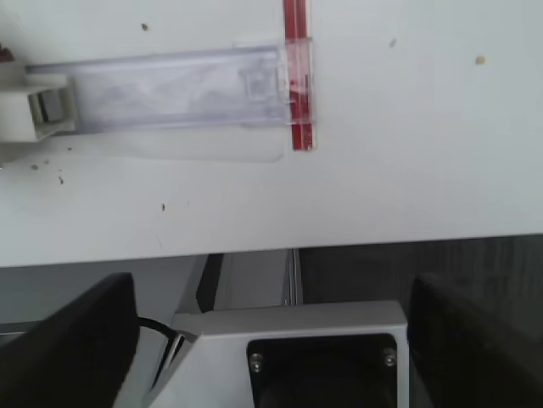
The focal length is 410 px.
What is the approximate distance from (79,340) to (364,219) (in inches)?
6.56

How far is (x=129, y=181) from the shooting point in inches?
8.69

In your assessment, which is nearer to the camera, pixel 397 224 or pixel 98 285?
pixel 98 285

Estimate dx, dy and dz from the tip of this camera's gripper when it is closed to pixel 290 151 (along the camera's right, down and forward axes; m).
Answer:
(0.009, -0.053, 0.094)

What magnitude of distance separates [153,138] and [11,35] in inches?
3.07

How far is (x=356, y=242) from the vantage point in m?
0.233

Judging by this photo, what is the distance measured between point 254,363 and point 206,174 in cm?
10.7

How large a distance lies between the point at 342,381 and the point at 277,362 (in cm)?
3.9

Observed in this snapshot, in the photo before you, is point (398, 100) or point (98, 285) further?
point (398, 100)

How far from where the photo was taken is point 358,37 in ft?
0.633

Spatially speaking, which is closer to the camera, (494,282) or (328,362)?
(328,362)

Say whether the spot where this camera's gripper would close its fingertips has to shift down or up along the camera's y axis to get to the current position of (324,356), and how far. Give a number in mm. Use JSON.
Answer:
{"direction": "down", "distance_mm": 55}

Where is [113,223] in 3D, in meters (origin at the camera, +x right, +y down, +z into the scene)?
(-0.089, 0.018, 0.230)

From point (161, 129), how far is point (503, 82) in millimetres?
168

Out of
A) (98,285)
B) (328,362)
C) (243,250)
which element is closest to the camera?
(98,285)

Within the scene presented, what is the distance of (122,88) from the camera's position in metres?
0.202

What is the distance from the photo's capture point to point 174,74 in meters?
0.200

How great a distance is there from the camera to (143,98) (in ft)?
0.669

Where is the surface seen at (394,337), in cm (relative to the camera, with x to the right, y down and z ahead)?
(6.4, 7.7, 22.0)

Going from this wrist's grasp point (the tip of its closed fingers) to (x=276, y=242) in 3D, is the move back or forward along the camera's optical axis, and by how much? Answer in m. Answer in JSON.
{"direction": "forward", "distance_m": 0.114}

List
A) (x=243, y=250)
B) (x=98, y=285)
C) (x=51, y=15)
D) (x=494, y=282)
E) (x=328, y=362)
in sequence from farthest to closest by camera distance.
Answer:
(x=494, y=282)
(x=243, y=250)
(x=328, y=362)
(x=51, y=15)
(x=98, y=285)

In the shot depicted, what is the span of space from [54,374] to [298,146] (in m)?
0.155

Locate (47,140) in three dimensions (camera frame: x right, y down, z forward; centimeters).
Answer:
(-11.6, -2.6, 21.3)

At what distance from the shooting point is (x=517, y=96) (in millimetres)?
202

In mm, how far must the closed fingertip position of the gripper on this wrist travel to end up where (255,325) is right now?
121

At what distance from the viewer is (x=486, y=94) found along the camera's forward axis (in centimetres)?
20.2

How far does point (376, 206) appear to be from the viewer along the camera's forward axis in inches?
8.81
